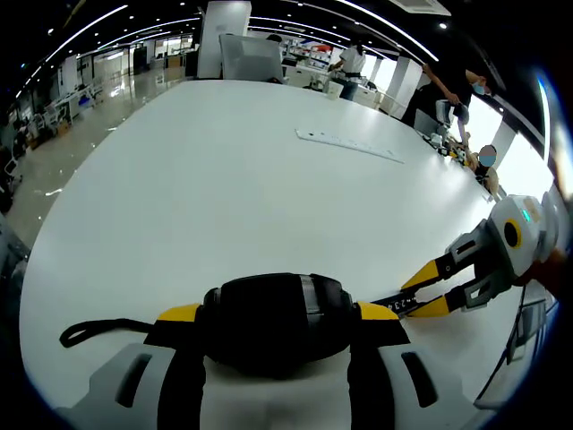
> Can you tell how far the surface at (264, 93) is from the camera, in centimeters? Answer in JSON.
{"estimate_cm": 57.0}
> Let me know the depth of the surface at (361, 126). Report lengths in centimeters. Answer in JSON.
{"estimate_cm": 52.7}
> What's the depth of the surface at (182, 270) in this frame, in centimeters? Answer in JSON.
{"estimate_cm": 15.0}
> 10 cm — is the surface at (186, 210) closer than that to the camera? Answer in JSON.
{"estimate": false}
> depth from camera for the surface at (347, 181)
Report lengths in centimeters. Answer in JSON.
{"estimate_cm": 28.9}
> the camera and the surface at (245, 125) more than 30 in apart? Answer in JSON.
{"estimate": false}
